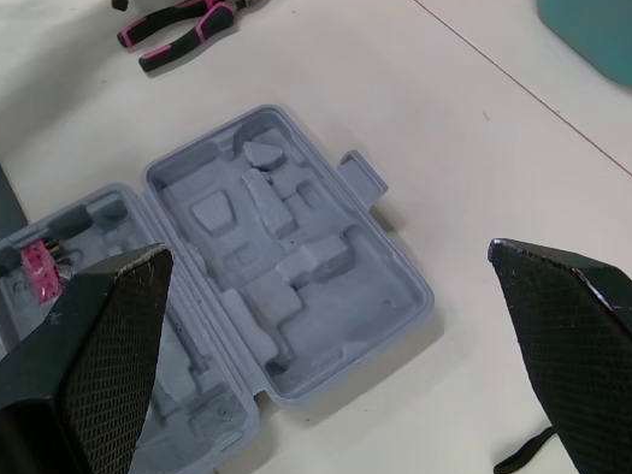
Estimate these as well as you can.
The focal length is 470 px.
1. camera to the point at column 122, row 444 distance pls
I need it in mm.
72 millimetres.
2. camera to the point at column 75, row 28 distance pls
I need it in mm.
428 millimetres.
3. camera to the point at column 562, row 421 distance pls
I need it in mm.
81 millimetres.
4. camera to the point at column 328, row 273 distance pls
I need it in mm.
320 millimetres.
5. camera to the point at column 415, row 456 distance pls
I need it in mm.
284 millimetres.
